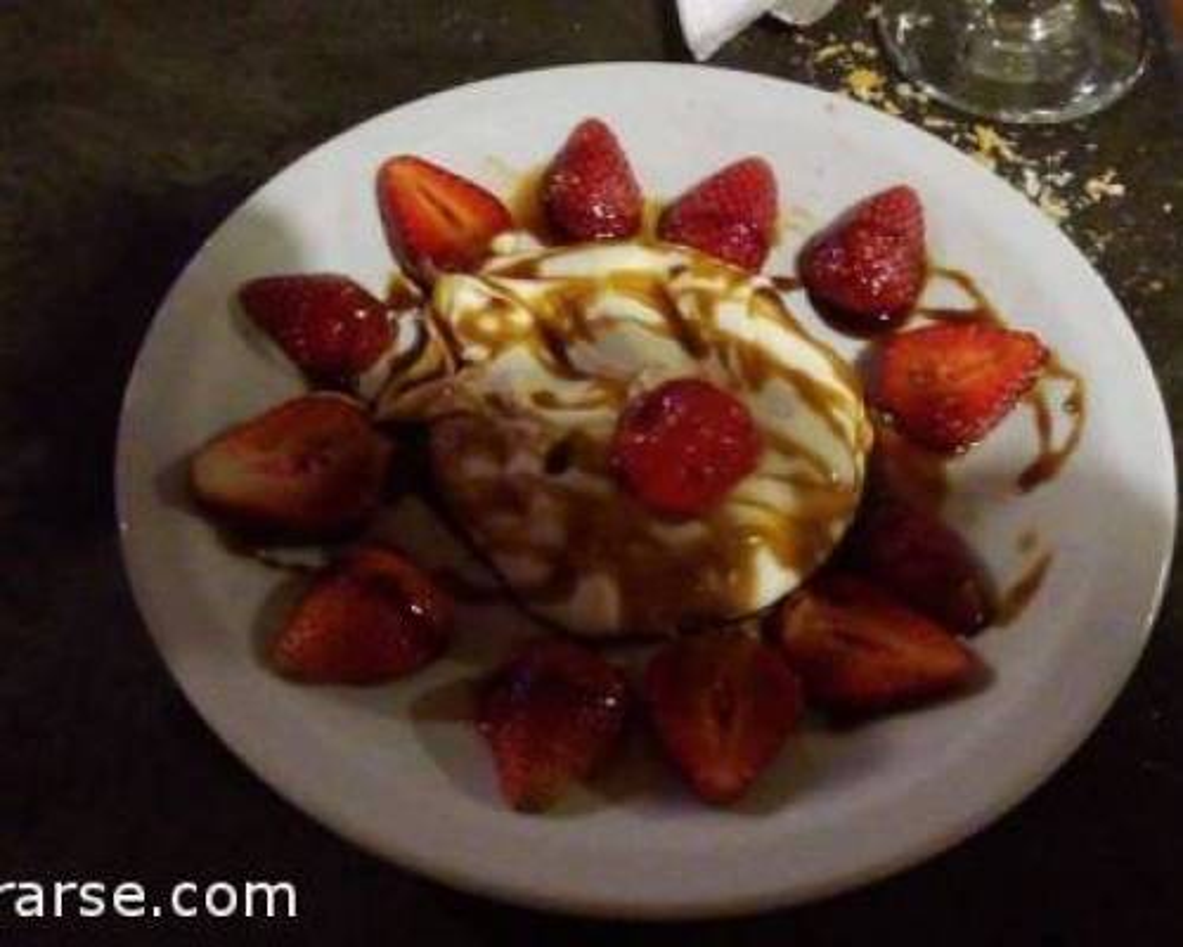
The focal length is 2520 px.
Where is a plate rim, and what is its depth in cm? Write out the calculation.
Pixel: (559, 896)
Edge pixels: (124, 498), (1127, 668)
Size in the image = sqrt((1127 - 124)^2 + (668 - 498)^2) = 1017 px
Actual size ≈ 21.1 cm
Depth = focal length * actual size / size in the image = 2520 * 21.1 / 1017 = 52.3 cm
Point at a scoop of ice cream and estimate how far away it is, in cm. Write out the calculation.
Pixel: (564, 408)
Edge pixels: (408, 346), (848, 522)
Size in the image = sqrt((848 - 408)^2 + (522 - 346)^2) = 474 px
Actual size ≈ 11.0 cm
Depth = focal length * actual size / size in the image = 2520 * 11.0 / 474 = 58.5 cm
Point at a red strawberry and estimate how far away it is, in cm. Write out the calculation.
Pixel: (294, 469)
Edge pixels: (192, 486), (389, 453)
Size in the image = sqrt((389 - 192)^2 + (486 - 453)^2) = 200 px
Actual size ≈ 4.5 cm
Depth = focal length * actual size / size in the image = 2520 * 4.5 / 200 = 56.7 cm
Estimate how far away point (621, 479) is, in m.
0.570
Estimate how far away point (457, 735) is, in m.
0.539
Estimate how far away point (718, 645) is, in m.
0.549
